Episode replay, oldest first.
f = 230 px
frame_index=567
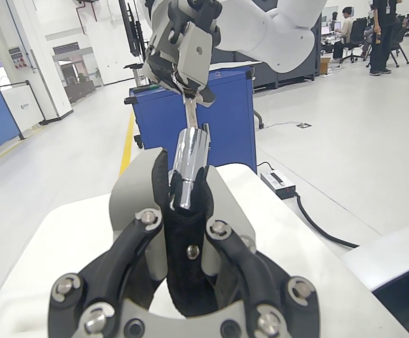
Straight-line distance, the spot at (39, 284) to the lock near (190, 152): 1.4 ft.
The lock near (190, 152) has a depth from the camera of 0.4 ft.
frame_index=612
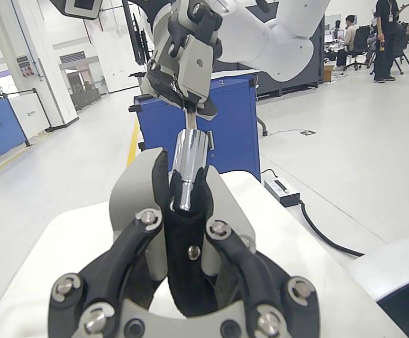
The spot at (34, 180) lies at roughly 8.8 ft from the camera.
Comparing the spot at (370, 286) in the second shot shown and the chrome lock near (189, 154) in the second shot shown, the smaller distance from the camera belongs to the chrome lock near (189, 154) in the second shot shown.
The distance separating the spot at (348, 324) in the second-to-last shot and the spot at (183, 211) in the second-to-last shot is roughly 1.0 ft.
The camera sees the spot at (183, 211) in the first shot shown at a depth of 0.4 ft.
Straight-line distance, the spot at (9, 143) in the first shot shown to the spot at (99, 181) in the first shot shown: 12.2 ft.
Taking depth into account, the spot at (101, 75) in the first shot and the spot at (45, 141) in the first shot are 12.1 ft apart.
